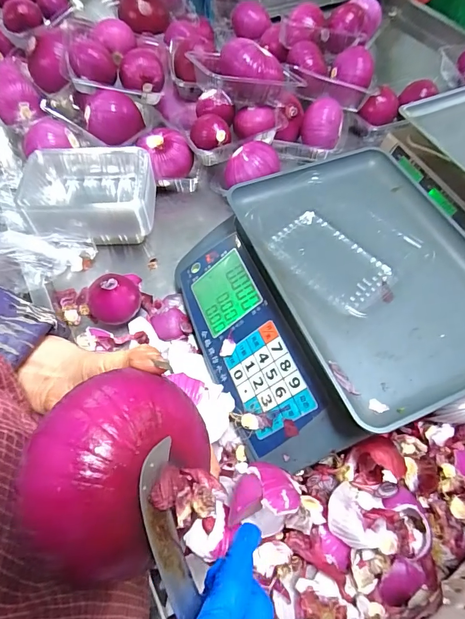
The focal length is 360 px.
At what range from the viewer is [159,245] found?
602mm

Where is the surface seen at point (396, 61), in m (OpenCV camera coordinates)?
(0.385, -0.585, 0.857)

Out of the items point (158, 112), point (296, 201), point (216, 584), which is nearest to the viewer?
point (216, 584)

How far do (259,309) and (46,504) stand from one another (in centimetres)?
31.3

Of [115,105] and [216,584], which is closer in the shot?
[216,584]

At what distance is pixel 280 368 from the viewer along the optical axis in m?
0.408

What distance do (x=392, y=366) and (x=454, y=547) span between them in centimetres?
21.1

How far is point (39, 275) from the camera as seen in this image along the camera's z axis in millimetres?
508

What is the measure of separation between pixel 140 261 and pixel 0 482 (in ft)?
1.443

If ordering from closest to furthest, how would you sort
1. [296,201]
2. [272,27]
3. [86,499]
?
[86,499]
[296,201]
[272,27]

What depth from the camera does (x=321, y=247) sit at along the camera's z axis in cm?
43.8

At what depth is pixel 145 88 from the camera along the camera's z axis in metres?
0.600

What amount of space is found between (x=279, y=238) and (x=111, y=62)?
1.399 feet

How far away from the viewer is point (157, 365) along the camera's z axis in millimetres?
217

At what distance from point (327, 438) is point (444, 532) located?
169 mm

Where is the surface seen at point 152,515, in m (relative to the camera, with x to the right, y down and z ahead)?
(-0.039, 0.099, 0.175)

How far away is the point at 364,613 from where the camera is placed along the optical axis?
0.346 m

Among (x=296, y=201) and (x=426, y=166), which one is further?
(x=426, y=166)

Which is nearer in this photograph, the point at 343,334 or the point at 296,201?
the point at 343,334

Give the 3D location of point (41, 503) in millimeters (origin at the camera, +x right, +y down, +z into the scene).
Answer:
(-86, 88, 164)

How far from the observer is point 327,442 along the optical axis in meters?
0.372

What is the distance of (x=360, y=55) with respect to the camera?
63.5 centimetres

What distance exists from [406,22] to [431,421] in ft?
3.470
